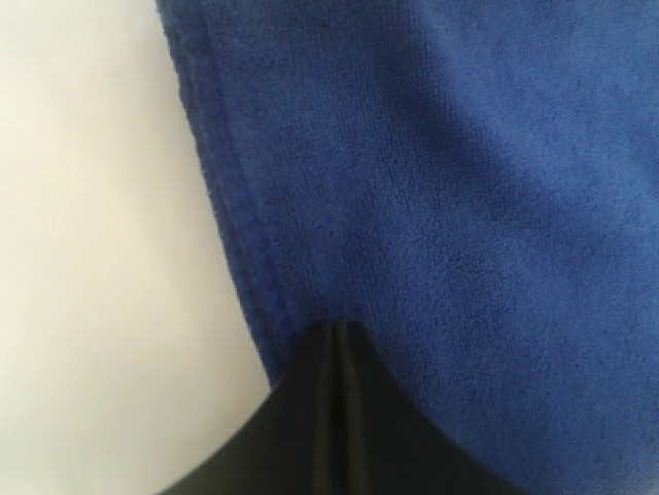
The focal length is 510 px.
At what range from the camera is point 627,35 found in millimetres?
145

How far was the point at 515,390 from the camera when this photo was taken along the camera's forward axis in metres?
0.137

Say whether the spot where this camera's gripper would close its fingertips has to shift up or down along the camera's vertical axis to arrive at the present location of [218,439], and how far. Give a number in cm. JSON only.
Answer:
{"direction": "down", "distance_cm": 2.6}

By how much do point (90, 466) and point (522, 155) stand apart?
0.448 feet

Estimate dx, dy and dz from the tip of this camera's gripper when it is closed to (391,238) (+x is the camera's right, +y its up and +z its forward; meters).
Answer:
(0.014, 0.028, 0.007)

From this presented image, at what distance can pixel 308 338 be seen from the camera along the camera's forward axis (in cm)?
10.5

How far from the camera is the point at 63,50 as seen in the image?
0.136 meters

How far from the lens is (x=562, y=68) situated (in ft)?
0.464

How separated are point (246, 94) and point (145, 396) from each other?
0.082 metres

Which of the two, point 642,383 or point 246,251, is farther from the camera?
point 642,383

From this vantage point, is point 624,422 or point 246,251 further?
point 624,422

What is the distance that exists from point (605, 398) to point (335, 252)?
8.9cm

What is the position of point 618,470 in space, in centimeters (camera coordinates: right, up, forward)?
(8.3, -7.0, 14.6)

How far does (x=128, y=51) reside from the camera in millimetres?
141

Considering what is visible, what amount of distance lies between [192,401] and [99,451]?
0.025 m

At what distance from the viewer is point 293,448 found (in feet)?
0.227

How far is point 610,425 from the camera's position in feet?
0.473

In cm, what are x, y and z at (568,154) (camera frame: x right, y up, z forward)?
(6.6, 1.9, 14.1)

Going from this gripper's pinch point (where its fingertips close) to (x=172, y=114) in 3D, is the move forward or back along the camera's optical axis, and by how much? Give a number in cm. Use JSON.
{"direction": "forward", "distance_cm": 2.3}

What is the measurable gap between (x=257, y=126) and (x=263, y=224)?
2.3 cm

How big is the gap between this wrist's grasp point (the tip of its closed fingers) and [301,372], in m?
0.030

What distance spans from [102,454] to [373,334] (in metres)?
0.075

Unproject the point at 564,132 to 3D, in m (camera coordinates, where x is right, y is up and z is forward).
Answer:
(0.065, 0.025, 0.141)

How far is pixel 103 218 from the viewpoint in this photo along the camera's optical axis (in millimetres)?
135
